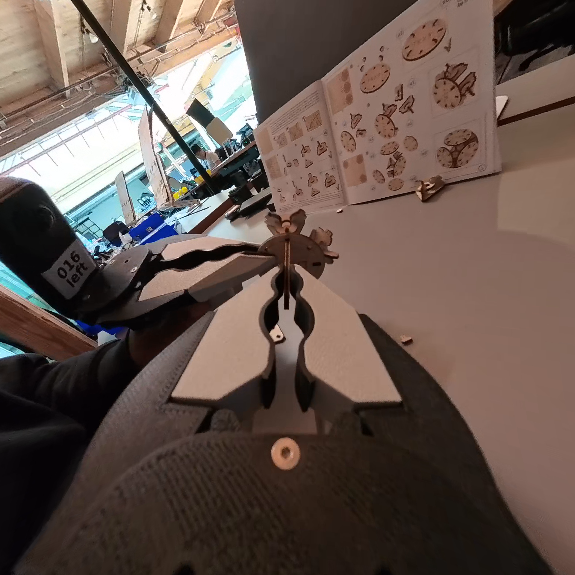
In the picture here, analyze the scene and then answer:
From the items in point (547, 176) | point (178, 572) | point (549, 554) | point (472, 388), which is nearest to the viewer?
point (178, 572)

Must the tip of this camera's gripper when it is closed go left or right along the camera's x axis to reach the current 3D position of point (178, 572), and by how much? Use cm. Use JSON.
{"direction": "left", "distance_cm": 1.7}

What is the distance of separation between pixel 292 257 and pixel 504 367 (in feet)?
0.46

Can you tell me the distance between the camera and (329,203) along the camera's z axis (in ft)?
1.33

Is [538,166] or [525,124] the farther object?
[525,124]

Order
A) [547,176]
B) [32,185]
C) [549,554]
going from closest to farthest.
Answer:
[549,554]
[32,185]
[547,176]

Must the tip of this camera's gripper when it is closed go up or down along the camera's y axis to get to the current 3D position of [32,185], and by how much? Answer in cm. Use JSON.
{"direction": "up", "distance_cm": 5.1}

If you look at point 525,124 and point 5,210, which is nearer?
point 5,210

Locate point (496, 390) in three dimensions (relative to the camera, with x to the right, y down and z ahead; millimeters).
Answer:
(110, 54, 127)

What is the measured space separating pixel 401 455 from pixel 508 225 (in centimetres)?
22.9

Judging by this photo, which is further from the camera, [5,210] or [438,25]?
[438,25]

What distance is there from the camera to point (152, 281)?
18.3cm

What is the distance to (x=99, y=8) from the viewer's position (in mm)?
3658

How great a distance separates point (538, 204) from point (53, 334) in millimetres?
2184

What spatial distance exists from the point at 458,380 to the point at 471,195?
7.95 inches

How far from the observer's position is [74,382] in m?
0.26

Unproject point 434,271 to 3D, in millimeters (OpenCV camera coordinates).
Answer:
(124, -13, 203)

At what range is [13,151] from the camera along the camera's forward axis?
4.14 meters

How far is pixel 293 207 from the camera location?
1.552 feet

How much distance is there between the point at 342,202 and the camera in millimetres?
388

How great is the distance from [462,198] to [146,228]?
2.22m

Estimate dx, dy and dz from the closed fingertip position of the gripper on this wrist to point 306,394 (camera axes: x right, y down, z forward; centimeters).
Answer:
(0.6, 4.7, -7.9)

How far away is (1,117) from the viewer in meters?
3.92

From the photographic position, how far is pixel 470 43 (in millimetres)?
215

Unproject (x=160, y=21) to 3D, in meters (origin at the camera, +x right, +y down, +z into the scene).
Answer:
(-2.402, -5.033, 4.558)

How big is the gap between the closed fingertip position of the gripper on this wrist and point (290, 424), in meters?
0.12

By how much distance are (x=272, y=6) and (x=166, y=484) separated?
56.1cm
